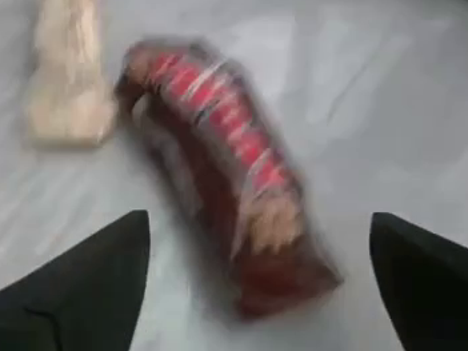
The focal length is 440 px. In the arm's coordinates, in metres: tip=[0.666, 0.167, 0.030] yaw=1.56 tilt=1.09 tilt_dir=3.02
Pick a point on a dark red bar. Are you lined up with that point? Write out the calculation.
Dark red bar: pixel (227, 194)
Spot straight below the gripper: (260, 230)
Gap right in the image ≈ -0.009 m
Gap up in the image ≈ 0.006 m
Image right, in the arm's axes = (cos(yaw), sin(yaw)) = (cos(1.56), sin(1.56)) = (0.011, 1.000)
Image up, in the arm's axes = (-sin(yaw), cos(yaw)) = (-1.000, 0.011)
Move = gap right × image right + gap up × image up = -0.009 × (0.011, 1.000) + 0.006 × (-1.000, 0.011) = (-0.006, -0.009) m
Goal = tip + move = (0.666, 0.167) + (-0.006, -0.009) = (0.660, 0.158) m
Length of the move = √((-0.006)² + (-0.009)²) = 0.011 m
Lined up (within 0.02 m)? 0.011 < 0.02, so yes
